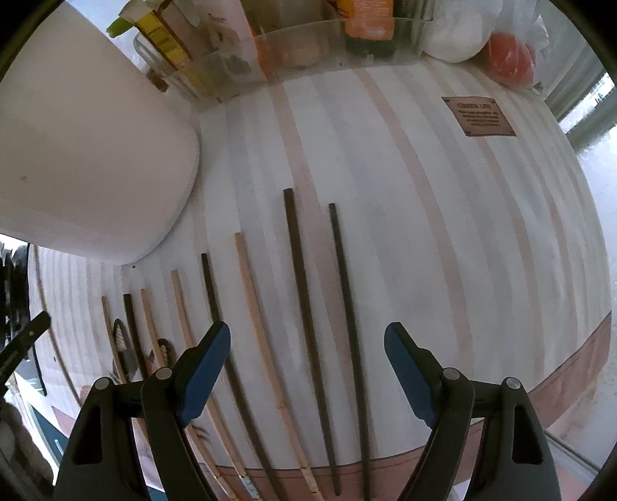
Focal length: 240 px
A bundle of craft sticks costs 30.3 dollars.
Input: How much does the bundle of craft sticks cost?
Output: 30.3 dollars
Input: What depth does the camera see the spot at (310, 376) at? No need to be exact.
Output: roughly 15 centimeters
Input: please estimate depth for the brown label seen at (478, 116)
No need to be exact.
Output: roughly 16 centimeters
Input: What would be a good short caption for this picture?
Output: Thin sticks laid out on a striped round table
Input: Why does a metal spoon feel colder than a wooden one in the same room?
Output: Metal conducts heat away from your hand faster than wood does.
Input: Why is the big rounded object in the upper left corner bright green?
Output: It isn't green; it's white.
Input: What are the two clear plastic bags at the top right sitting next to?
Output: A clear plastic bin
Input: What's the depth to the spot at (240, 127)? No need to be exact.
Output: roughly 18 centimeters
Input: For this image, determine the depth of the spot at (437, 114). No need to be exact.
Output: roughly 16 centimeters
